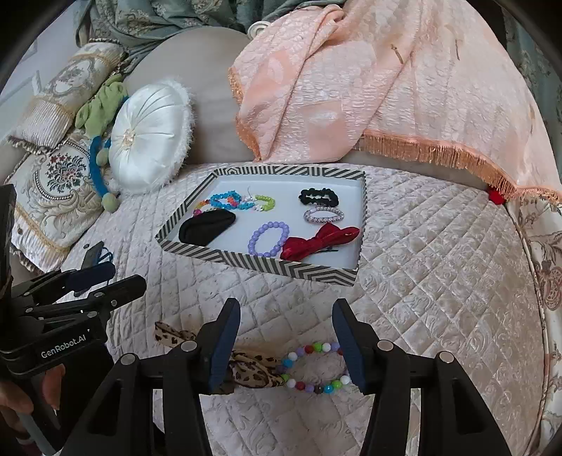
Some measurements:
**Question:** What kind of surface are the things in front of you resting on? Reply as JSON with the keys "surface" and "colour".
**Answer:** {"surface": "quilted fabric cover", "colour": "off-white"}

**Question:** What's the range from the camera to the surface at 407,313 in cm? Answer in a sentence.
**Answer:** Looking through the camera, the surface at 407,313 is about 21.7 centimetres away.

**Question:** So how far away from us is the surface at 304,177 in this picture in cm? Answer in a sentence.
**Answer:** Along the camera's viewing axis, the surface at 304,177 is 41.3 centimetres out.

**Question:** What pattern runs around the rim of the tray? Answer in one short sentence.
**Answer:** The rim has a black-and-white checked pattern.

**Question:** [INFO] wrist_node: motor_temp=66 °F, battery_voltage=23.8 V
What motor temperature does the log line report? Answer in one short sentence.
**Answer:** The log line reports a motor temperature of 66 °F.

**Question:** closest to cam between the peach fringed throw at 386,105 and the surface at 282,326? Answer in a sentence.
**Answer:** Between the peach fringed throw at 386,105 and the surface at 282,326, the lens is nearest to the surface at 282,326.

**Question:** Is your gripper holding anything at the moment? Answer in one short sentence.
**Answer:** No, the black gripper fingers at the bottom of the view look open, with nothing held between them.

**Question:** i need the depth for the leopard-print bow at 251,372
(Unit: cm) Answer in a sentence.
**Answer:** The leopard-print bow at 251,372 lies at roughly 15.8 centimetres from the camera.

